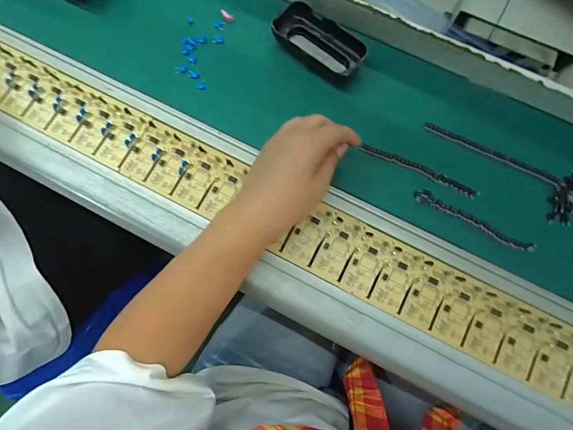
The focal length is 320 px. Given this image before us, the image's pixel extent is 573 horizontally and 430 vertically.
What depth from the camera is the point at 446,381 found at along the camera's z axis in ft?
1.012

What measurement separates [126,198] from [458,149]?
1.283 feet

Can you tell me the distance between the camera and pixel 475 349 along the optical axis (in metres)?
0.327

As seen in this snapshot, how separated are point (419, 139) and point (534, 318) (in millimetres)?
241

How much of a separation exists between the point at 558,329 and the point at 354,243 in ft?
0.729

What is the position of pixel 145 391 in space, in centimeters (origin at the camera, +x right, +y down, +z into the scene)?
(-11.7, 14.7, 26.6)

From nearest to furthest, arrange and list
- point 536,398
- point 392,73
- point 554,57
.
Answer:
1. point 536,398
2. point 392,73
3. point 554,57

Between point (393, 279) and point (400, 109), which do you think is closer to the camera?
point (393, 279)

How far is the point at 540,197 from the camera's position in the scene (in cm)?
34.7

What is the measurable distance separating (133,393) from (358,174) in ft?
1.111

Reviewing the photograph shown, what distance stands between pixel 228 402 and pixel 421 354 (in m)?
0.248

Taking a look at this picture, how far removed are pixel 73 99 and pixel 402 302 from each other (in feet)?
1.463

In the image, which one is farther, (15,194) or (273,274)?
(15,194)

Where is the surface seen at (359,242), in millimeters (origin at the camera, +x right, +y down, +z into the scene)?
(80, 30, 350)

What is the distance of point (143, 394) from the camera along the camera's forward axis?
0.263m

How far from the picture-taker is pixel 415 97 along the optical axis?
407 mm

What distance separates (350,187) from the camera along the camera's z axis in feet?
1.419

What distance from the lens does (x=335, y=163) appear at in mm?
308

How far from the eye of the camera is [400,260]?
34.6 centimetres

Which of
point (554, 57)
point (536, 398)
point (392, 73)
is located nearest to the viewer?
point (536, 398)

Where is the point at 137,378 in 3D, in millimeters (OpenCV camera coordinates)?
(-124, 137, 266)

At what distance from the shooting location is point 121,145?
0.374 metres

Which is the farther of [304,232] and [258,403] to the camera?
[258,403]
